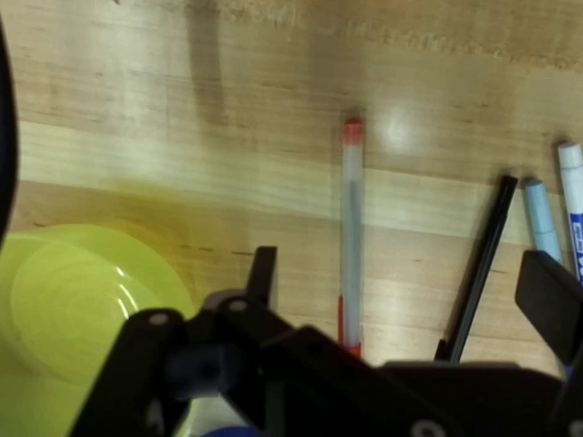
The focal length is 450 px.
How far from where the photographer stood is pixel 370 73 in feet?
0.609

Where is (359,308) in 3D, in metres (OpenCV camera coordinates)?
(0.033, 0.044, 0.217)

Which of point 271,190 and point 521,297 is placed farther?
point 271,190

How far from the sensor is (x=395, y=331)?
0.733ft

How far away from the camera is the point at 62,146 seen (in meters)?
0.204

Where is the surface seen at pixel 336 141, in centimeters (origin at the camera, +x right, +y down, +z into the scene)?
(2.0, -3.4, 19.5)

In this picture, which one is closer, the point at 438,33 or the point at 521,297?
the point at 521,297

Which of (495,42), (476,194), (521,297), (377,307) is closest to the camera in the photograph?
(521,297)

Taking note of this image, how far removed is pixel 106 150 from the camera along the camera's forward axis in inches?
8.01

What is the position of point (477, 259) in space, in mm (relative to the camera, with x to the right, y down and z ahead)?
(88, 20, 207)

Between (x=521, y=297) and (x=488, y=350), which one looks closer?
(x=521, y=297)

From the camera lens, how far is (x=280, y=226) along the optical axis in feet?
0.688

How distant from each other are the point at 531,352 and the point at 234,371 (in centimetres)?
17.8

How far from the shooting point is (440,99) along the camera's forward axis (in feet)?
0.613

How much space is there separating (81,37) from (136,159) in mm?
53

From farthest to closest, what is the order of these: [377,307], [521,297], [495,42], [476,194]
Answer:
1. [377,307]
2. [476,194]
3. [495,42]
4. [521,297]

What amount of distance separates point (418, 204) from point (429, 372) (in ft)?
0.391

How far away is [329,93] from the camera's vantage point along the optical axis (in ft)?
0.621

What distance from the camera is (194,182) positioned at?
0.206m

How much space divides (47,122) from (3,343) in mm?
112

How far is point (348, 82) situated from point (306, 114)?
0.073ft

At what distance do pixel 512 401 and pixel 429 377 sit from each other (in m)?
0.016

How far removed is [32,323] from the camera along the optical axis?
0.753ft
